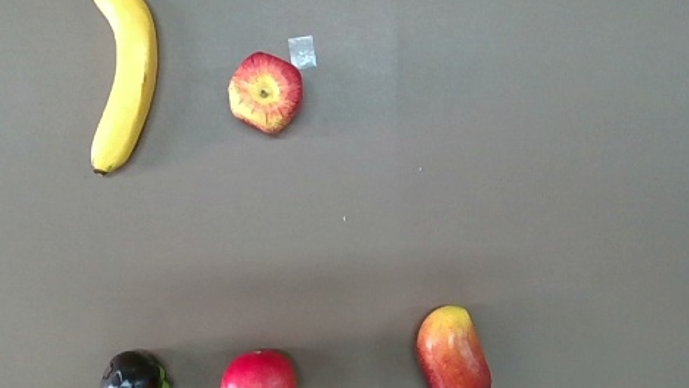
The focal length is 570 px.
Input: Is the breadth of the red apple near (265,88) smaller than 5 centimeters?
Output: No
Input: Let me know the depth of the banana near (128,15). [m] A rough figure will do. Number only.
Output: 0.52
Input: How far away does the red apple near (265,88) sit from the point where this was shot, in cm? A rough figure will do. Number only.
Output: 52
